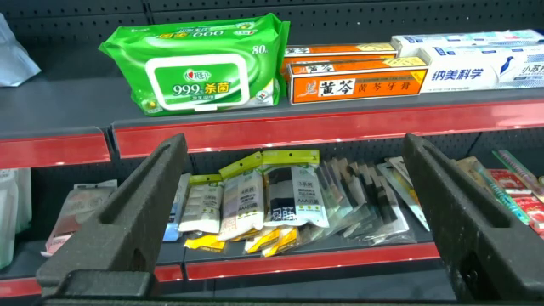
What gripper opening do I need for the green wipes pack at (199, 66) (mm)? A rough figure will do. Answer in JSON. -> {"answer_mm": 111}
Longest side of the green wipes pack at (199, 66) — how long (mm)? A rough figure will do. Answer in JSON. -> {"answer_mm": 197}
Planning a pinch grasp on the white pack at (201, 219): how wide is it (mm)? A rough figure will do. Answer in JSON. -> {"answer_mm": 86}
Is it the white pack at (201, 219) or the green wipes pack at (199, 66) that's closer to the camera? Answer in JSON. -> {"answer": "green wipes pack"}
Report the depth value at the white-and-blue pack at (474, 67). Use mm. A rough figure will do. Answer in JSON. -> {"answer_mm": 410}
